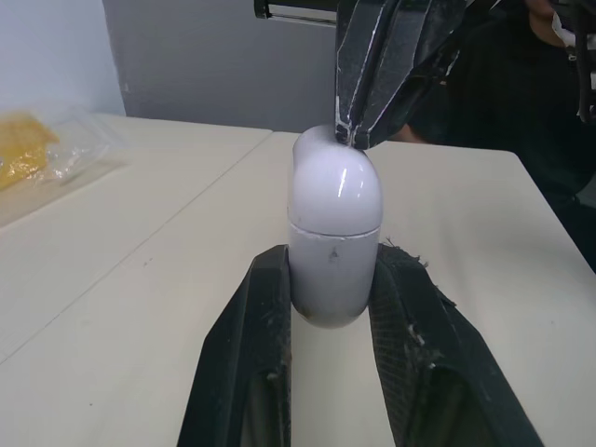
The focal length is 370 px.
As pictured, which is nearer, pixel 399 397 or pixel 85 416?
pixel 399 397

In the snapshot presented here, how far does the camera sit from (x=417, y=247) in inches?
12.41

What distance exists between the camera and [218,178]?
17.40 inches

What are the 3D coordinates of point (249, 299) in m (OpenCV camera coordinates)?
(-0.009, 0.014, 0.068)

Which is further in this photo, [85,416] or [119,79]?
[119,79]

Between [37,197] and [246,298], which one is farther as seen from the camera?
[37,197]

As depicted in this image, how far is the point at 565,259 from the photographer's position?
0.978 ft

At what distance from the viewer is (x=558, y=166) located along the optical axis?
0.803 m

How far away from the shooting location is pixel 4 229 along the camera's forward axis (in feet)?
1.126

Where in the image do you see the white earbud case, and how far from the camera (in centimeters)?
[334, 238], 7.2 centimeters

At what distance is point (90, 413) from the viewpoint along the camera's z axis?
0.190m

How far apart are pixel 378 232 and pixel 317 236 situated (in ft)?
0.045

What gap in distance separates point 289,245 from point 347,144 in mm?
25

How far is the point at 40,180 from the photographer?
430mm

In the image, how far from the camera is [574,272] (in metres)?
0.284

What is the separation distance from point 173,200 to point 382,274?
1.163 feet

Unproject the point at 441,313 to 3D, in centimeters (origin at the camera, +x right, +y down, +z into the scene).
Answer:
(2.5, 1.6, 6.5)

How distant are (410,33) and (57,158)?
1.629 feet
